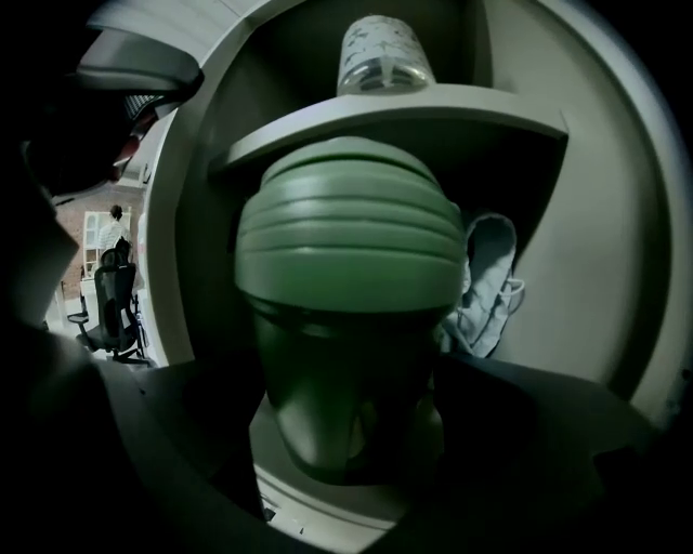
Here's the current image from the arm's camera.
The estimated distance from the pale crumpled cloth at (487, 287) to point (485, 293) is 6 millimetres.
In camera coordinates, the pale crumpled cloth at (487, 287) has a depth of 125 millimetres.
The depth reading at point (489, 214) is 103 millimetres.
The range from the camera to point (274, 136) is 92 millimetres.
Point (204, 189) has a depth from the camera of 120 millimetres.
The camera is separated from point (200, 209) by 122 millimetres.
